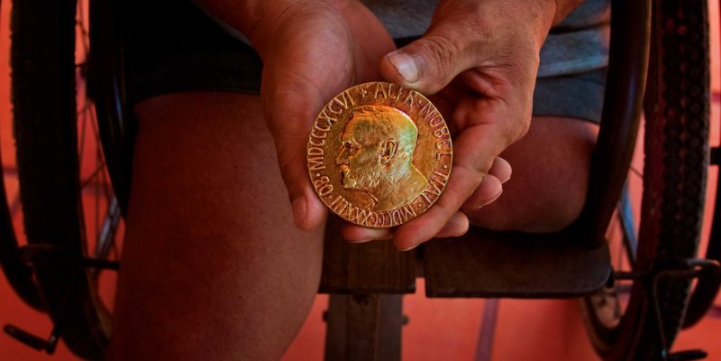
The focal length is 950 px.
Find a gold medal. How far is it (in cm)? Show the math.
Pixel: (379, 155)
Edges: (314, 188), (444, 121)
Span in pixels = √((444 − 314)² + (188 − 121)²) = 146 px
True span ≈ 6.6 cm
Distance = focal length × true span / span in pixels = 950 × 6.6 / 146 = 42.9 cm
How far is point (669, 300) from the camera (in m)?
0.552
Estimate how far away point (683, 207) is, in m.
0.523
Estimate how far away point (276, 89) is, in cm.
42.0
